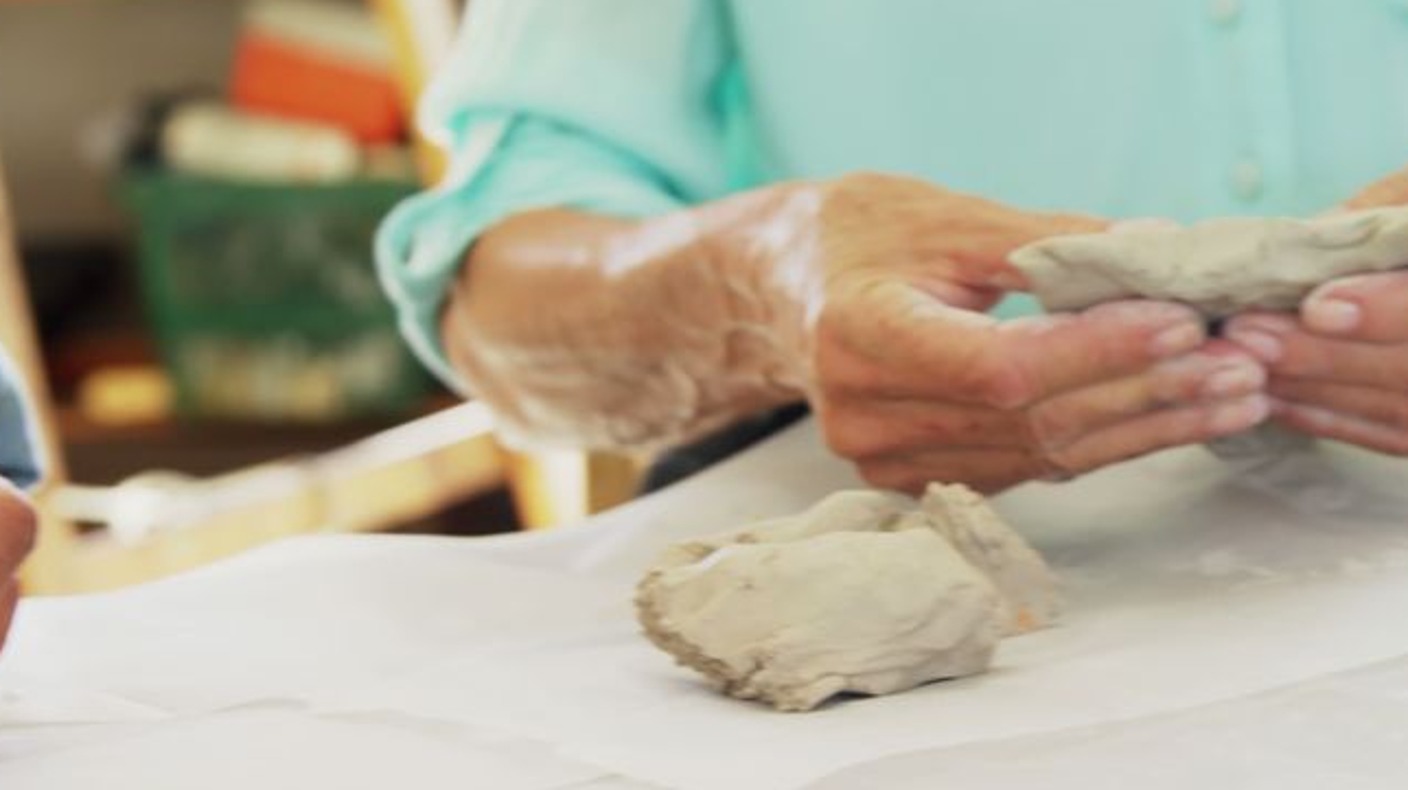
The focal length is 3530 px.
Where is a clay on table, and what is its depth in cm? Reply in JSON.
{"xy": [848, 594], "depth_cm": 98.0}
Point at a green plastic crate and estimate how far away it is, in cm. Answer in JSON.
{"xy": [270, 296], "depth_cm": 230.3}
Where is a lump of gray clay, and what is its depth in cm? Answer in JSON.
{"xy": [1275, 250], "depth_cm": 107.0}
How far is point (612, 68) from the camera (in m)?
1.313
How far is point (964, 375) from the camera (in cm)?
106.2
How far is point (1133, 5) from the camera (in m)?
1.320
